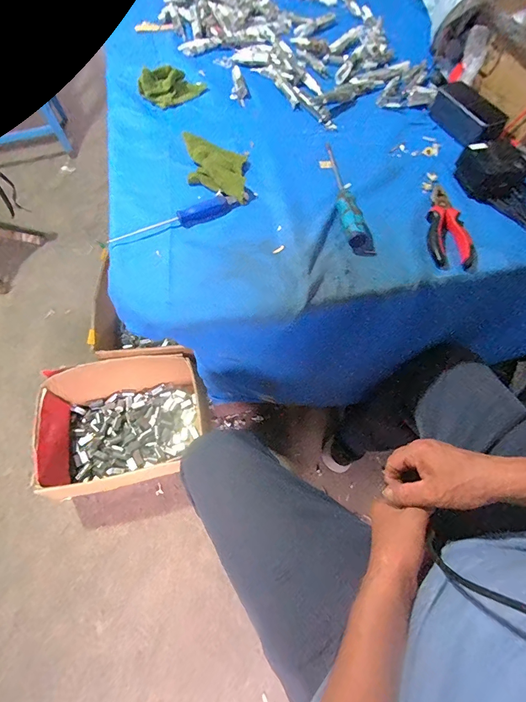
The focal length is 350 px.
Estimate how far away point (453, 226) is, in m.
0.488
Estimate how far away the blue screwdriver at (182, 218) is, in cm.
50.4
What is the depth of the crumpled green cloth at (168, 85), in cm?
64.2
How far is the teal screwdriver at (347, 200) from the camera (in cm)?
52.5
